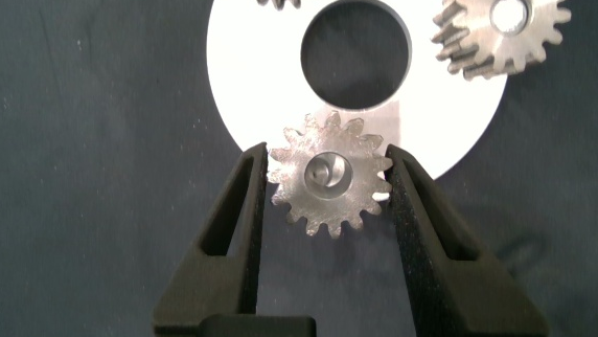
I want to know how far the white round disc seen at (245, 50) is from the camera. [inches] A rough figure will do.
About 6 in
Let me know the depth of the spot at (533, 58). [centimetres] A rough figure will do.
About 12 cm
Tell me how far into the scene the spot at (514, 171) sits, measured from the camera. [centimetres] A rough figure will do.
About 17 cm
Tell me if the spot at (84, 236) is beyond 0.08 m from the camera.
Yes
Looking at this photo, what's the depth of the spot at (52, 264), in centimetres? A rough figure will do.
About 19 cm
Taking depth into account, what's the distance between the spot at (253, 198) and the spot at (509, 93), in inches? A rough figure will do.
About 5 in
